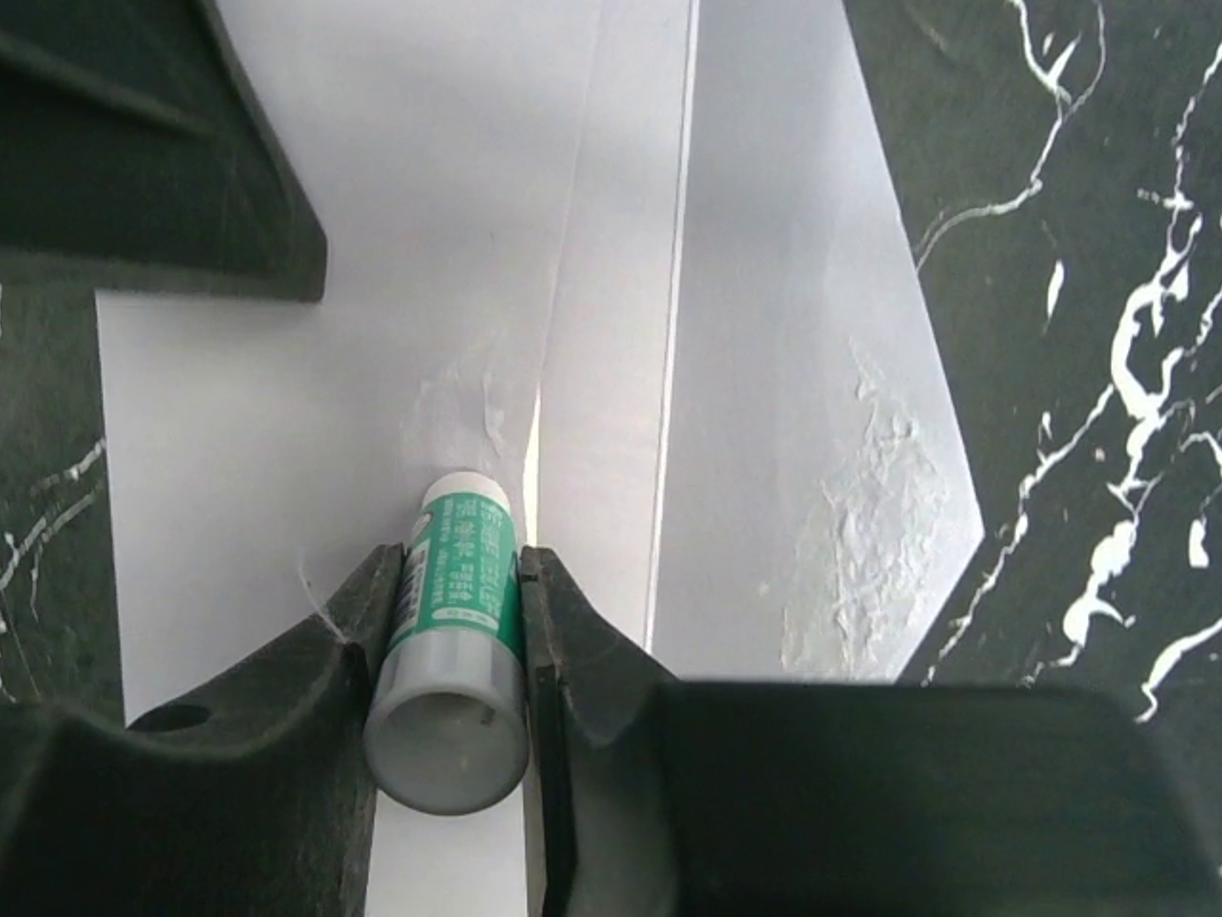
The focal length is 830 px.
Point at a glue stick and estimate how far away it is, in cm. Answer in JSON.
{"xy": [445, 726], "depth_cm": 10.2}
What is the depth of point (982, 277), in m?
0.165
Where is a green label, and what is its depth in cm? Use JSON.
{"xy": [461, 593], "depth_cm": 11.6}
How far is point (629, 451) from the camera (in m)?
0.167
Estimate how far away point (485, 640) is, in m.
0.108
